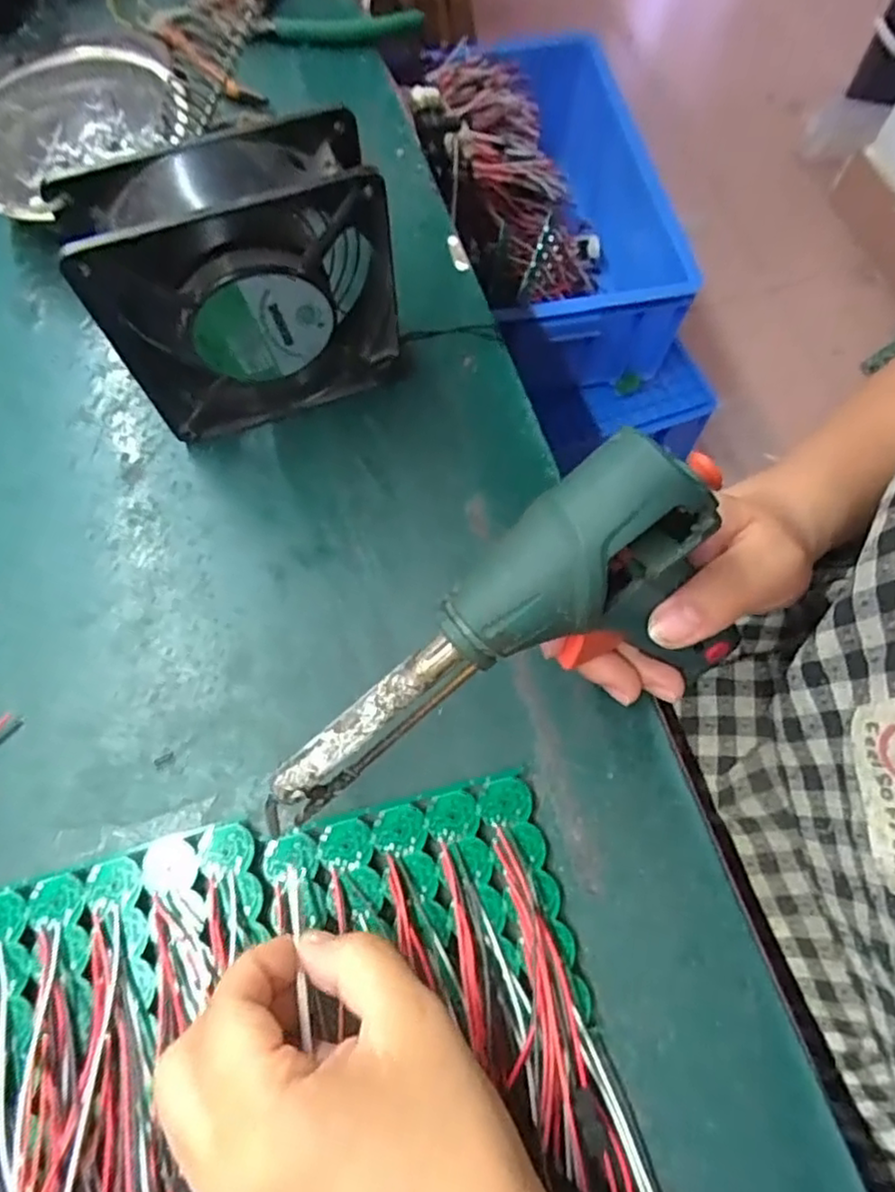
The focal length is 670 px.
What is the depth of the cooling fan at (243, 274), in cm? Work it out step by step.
Endpoints: (65, 281), (386, 189)
Actual size ≈ 14.7 cm
Size in the image = √((386 - 65)² + (281 - 189)²) = 334 px
Distance from the camera = focal length · actual size / size in the image = 670 · 14.7 / 334 = 29.5 cm
